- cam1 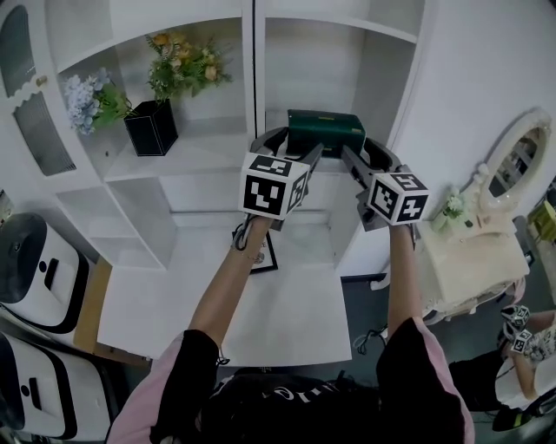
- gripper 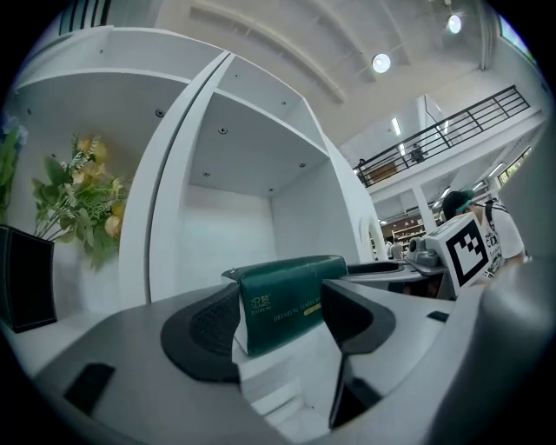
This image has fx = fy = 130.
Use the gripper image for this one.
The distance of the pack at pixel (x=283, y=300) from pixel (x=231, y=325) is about 46 mm.
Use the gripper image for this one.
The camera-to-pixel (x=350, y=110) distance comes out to 3859 mm.
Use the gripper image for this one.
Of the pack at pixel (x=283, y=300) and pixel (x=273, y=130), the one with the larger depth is pixel (x=273, y=130).
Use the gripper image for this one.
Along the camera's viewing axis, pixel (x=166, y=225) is 67 mm out.
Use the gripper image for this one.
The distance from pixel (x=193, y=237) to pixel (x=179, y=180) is 234 mm.
